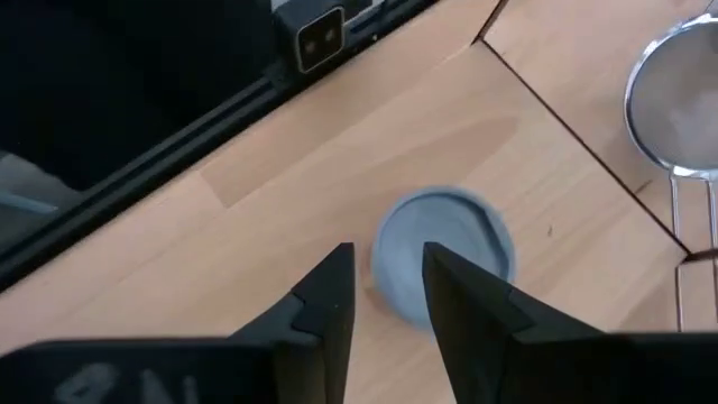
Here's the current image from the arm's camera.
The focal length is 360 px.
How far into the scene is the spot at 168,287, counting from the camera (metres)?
around 0.199 m
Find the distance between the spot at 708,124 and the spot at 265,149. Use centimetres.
around 33.9 cm
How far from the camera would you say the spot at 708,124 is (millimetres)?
around 276 mm
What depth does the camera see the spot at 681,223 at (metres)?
around 0.282 m
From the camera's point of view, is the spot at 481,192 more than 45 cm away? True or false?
false
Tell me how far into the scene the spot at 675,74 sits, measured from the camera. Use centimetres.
around 27.0 cm
